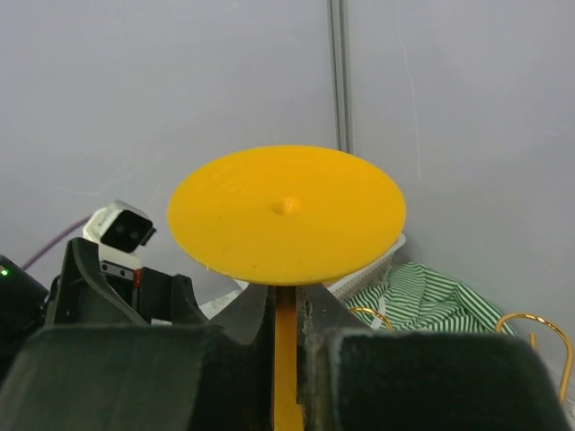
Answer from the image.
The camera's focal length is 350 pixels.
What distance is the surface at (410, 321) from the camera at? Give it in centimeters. 65.6 cm
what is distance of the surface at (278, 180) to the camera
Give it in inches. 4.6 in
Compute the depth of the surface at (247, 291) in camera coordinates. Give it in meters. 0.104 m
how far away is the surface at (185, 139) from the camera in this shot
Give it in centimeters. 69.5 cm
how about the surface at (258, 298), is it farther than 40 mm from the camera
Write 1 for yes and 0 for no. 1
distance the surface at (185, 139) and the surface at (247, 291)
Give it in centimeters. 64.8 cm
